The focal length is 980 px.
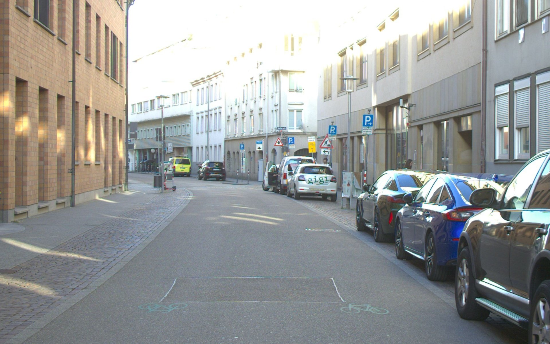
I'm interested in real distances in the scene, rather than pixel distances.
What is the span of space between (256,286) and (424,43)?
22.9m

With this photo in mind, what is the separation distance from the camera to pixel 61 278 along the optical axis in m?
13.1

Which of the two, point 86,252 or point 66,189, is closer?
point 86,252

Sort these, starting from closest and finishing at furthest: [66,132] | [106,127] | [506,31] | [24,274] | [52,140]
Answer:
[24,274]
[506,31]
[52,140]
[66,132]
[106,127]

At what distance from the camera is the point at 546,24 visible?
18.8 m

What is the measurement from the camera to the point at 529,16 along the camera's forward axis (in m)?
20.3

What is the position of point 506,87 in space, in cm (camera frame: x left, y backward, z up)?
(-517, -2173, 179)

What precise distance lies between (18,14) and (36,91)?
2792 millimetres

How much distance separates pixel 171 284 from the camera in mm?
12224

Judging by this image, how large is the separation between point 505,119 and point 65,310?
14.1m

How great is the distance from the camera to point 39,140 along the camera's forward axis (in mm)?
25263

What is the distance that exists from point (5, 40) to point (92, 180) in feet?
42.8

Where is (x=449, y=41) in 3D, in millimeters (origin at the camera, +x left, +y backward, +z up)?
(-5173, -28757, 3677)

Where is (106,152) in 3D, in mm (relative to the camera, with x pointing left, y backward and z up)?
(6758, -39836, 631)

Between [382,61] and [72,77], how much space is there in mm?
16123

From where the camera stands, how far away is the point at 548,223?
7095mm

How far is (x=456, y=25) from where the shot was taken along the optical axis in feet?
89.8

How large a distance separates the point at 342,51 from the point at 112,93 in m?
16.0

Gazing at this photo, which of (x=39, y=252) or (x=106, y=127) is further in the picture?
(x=106, y=127)

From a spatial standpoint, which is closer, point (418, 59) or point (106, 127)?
point (418, 59)

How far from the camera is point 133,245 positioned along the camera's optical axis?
17611mm

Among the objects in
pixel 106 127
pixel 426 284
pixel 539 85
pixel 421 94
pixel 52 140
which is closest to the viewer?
pixel 426 284

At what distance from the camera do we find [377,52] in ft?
144
